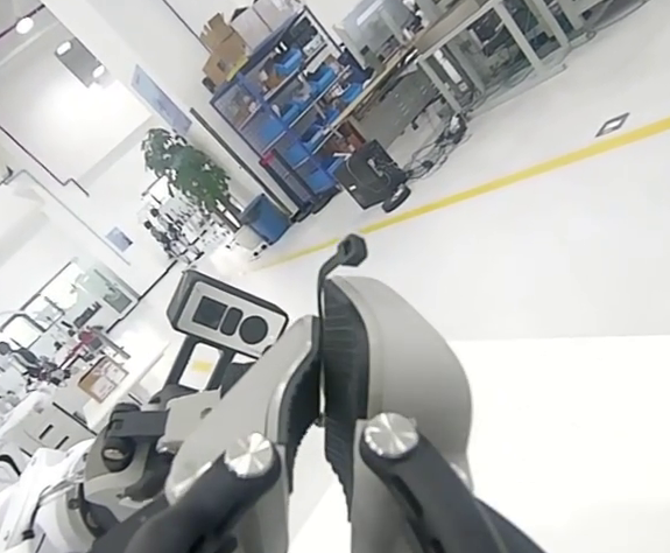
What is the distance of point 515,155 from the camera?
2899 mm

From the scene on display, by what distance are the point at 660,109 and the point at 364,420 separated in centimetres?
258.9

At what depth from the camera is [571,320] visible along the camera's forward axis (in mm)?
1645

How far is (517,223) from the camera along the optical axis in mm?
2330

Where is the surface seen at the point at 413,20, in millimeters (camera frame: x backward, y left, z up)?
(-4199, -595, 1965)

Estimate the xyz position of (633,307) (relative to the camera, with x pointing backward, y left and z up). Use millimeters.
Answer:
(-1507, -849, -96)

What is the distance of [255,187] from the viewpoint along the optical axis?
5.196 meters

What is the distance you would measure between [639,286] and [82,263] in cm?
633.9

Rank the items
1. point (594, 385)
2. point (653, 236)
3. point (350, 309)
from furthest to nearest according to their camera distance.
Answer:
point (653, 236)
point (594, 385)
point (350, 309)

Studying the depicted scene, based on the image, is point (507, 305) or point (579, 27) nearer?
point (507, 305)

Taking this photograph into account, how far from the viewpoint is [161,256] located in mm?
6523

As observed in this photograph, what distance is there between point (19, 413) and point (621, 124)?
10.177 feet

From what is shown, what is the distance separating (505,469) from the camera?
0.515m

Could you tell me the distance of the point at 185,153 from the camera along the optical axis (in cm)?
528.8

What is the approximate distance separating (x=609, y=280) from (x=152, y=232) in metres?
5.674

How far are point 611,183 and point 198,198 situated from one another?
4354 mm

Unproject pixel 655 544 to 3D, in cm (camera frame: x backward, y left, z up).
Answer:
(-37.1, -23.1, -19.5)

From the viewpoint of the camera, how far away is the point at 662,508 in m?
0.388

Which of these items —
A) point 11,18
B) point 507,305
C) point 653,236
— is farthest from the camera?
point 11,18

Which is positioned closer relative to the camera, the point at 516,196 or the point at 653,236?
the point at 653,236

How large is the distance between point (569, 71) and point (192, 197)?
3753 millimetres

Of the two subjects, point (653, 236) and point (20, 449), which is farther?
point (20, 449)

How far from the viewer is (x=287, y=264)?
4.581 meters
